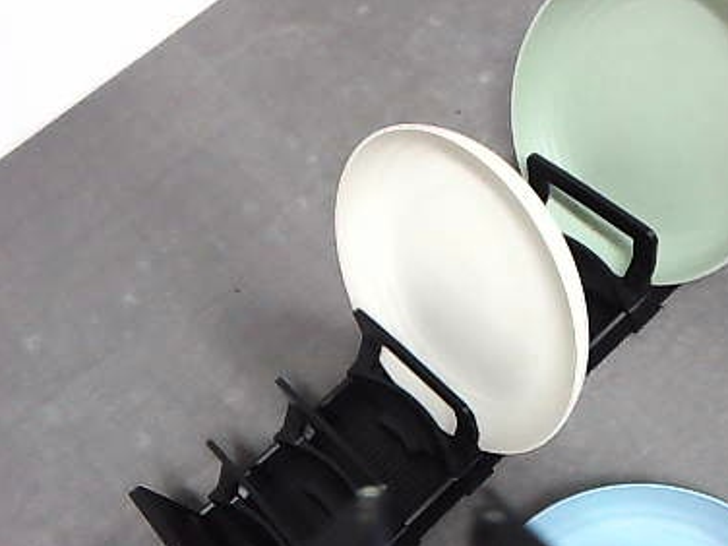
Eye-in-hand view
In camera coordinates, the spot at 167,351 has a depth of 664 mm.
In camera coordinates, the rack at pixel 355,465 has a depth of 555 mm.
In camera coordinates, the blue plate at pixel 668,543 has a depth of 478 mm.
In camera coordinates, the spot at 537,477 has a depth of 535 mm.
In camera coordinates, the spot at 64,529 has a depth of 603 mm.
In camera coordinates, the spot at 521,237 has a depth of 461 mm.
